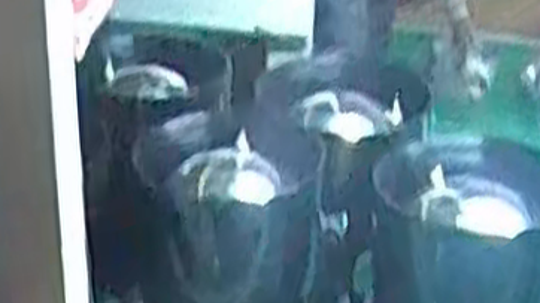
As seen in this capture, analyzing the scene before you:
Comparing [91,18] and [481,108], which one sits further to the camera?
[481,108]

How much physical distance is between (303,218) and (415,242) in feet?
0.319

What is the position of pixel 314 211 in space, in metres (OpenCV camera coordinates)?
(0.033, 0.044, 0.874)

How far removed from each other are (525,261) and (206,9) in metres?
0.577

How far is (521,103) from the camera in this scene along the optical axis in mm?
1383

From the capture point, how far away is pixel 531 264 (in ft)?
2.595

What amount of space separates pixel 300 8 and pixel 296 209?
58.4cm

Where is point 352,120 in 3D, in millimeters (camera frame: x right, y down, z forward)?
(66, -25, 948)

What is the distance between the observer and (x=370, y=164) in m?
0.868

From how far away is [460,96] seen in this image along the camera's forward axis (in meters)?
1.351

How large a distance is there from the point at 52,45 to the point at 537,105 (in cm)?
90.6

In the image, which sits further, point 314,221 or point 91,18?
point 314,221

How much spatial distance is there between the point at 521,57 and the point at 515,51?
1.0 cm

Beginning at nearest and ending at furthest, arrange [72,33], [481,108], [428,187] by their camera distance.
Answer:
[72,33] < [428,187] < [481,108]

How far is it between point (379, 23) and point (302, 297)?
56.7 centimetres

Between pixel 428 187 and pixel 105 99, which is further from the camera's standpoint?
pixel 105 99

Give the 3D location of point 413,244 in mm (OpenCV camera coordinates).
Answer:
(98, 64, 813)

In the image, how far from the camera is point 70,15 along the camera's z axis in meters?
0.615

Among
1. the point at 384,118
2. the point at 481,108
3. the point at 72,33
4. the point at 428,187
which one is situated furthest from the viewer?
the point at 481,108

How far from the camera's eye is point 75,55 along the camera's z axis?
2.043 ft

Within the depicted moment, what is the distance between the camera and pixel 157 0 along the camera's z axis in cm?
116.7

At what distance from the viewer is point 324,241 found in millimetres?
893

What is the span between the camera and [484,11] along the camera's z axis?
212.1cm
